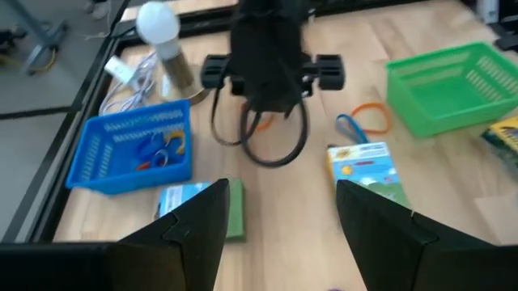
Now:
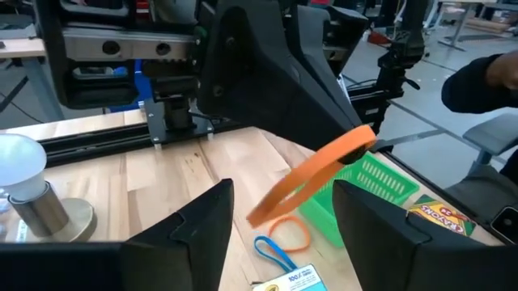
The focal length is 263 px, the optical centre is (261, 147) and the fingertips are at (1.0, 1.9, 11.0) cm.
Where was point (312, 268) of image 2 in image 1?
[384, 145]
